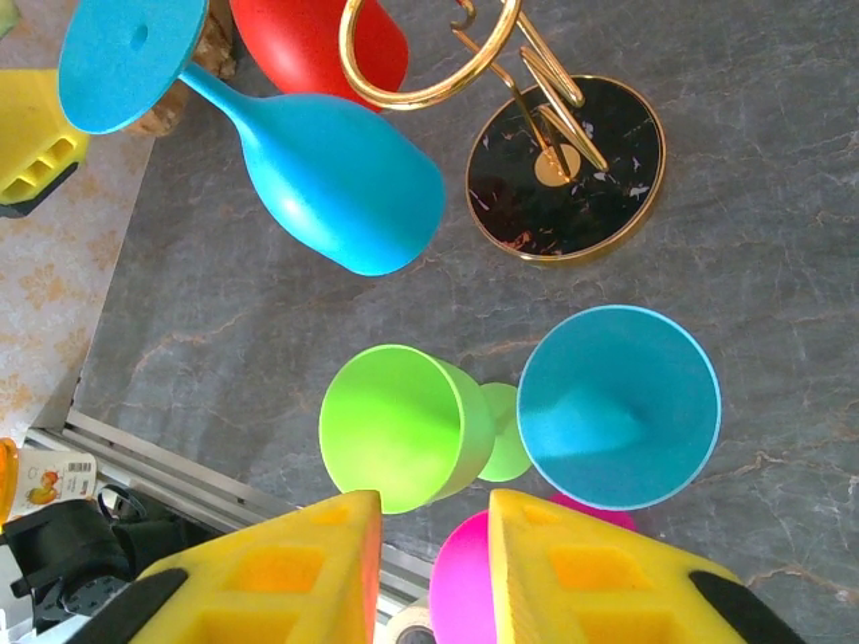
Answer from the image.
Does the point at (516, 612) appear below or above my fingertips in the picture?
below
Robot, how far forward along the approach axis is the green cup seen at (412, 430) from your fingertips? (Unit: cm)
20.3cm
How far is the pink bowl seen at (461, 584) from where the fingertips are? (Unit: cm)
15.7cm
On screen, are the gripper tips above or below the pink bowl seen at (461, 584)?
above
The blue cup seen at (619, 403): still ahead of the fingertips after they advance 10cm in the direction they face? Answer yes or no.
yes
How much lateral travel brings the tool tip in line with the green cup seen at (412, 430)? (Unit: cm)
1.5cm left
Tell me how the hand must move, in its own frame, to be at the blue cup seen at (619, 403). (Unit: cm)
11.0cm right, 11.1cm down, 19.2cm forward
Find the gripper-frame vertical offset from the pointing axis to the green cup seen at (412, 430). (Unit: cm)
14.0cm down
